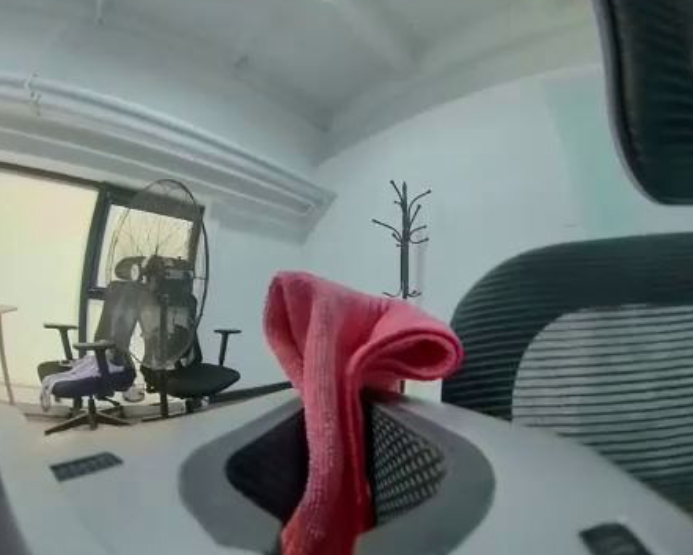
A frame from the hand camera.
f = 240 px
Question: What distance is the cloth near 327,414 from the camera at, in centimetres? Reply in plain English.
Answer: The camera is separated from the cloth near 327,414 by 8.0 centimetres.

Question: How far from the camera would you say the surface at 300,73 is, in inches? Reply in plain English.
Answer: In camera coordinates, the surface at 300,73 has a depth of 79.3 inches.

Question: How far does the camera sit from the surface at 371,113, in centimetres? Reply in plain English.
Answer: The range from the camera to the surface at 371,113 is 207.2 centimetres.

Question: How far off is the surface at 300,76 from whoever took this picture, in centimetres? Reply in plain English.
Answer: The surface at 300,76 lies at roughly 205.7 centimetres from the camera.

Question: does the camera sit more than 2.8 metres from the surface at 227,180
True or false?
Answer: false

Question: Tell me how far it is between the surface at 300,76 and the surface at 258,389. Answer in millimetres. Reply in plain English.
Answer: The distance separating the surface at 300,76 and the surface at 258,389 is roughly 3280 millimetres.

